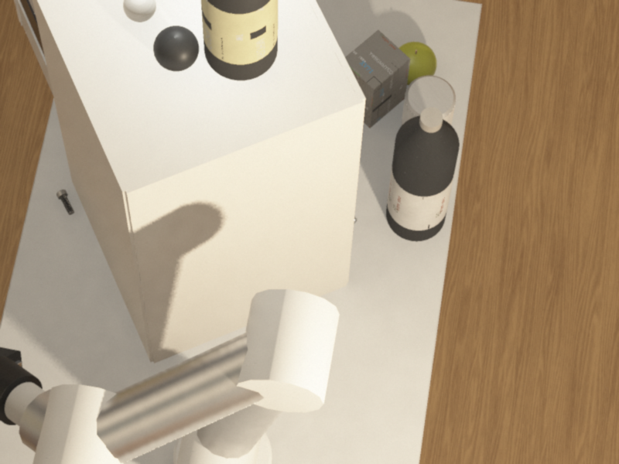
- How much more distant than the ball @ 176,48 is the bolt @ 65,201?
- 0.59 meters
- What's the depth of the box @ 379,75 in this frame?
- 2.81 meters
- Where along the depth axis is the bottle @ 422,175, counting from the camera?
- 2.64 meters
- Range to the spot at 254,24?
- 2.19 meters
- depth from camera for the spot at 466,162
- 3.90 meters
